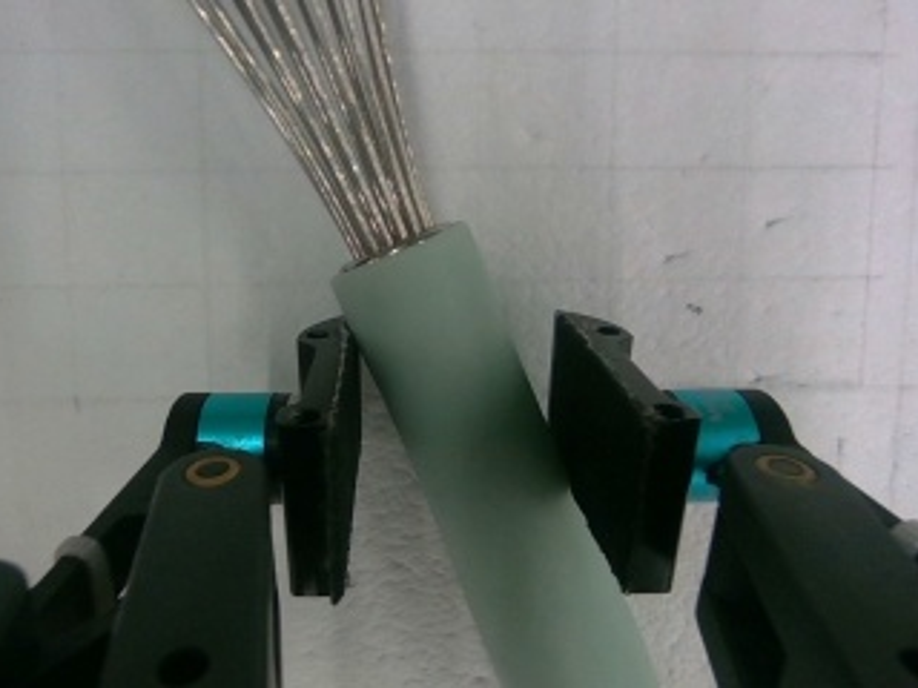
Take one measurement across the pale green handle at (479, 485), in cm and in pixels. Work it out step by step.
Actual size ≈ 1.8 cm
Edges: (432, 506), (556, 453)
Size in pixels = √((556 − 432)² + (506 − 453)²) = 135 px
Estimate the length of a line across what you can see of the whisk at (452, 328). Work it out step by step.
Actual size ≈ 1.9 cm
Edges: (370, 366), (498, 308)
Size in pixels = √((498 − 370)² + (366 − 308)²) = 141 px
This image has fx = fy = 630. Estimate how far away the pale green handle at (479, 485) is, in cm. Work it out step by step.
Distance = focal length × actual size ÷ size in pixels = 630 × 1.8 ÷ 135 = 8.4 cm
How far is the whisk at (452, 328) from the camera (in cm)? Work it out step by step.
Distance = focal length × actual size ÷ size in pixels = 630 × 1.9 ÷ 141 = 8.5 cm
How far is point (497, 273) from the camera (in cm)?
11.1
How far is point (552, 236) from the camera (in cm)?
11.0
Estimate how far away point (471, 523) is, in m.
0.085
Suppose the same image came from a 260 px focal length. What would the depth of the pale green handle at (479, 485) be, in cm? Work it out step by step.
Distance = focal length × actual size ÷ size in pixels = 260 × 1.8 ÷ 135 = 3.5 cm
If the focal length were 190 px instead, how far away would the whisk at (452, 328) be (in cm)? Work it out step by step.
Distance = focal length × actual size ÷ size in pixels = 190 × 1.9 ÷ 141 = 2.6 cm
